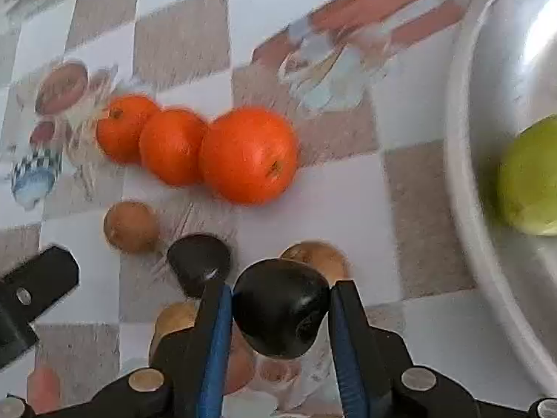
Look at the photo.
I'm about to grab the dark fruit at [278, 299]. How wide is it? In mm, please. 25 mm.
